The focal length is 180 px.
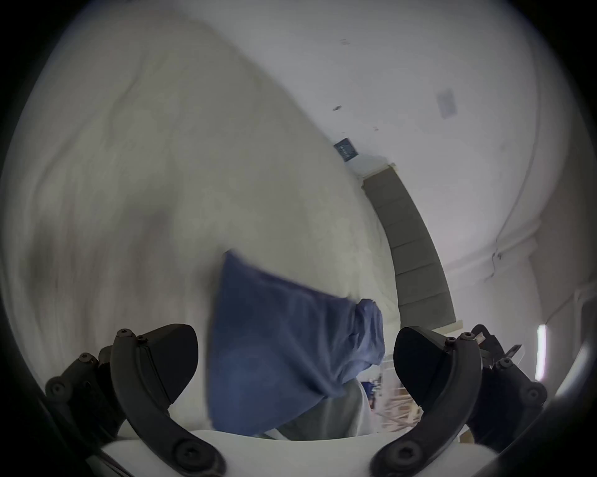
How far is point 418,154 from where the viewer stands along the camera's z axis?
1.13 meters

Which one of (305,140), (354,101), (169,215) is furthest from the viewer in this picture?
(354,101)

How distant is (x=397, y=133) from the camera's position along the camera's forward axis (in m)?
1.00

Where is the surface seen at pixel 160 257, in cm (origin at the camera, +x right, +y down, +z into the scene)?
(-10.4, 1.4, 10.7)

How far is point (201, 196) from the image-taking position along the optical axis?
0.15 metres

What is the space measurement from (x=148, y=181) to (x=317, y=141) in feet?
2.31

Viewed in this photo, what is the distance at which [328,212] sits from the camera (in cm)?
43.2

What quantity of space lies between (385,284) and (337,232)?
451 mm

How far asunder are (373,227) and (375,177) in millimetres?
524

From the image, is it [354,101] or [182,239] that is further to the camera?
[354,101]

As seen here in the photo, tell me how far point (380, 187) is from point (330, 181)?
0.77 m

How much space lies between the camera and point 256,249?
0.20 metres

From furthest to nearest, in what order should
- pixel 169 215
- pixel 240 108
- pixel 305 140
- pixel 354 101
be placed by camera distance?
pixel 354 101
pixel 305 140
pixel 240 108
pixel 169 215

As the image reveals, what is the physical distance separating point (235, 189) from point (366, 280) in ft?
1.50

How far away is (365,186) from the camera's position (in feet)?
4.01

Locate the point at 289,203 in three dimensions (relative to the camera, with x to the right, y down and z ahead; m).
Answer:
(-0.016, -0.059, 0.289)

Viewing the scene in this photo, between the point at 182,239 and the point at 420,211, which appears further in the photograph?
the point at 420,211

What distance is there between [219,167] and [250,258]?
114 mm

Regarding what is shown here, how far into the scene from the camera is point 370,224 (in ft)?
2.81

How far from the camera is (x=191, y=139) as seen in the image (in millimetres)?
159

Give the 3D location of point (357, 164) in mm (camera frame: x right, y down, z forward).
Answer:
(454, -587, 1254)

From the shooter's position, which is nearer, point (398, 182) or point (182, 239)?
point (182, 239)

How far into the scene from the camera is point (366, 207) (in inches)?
39.25
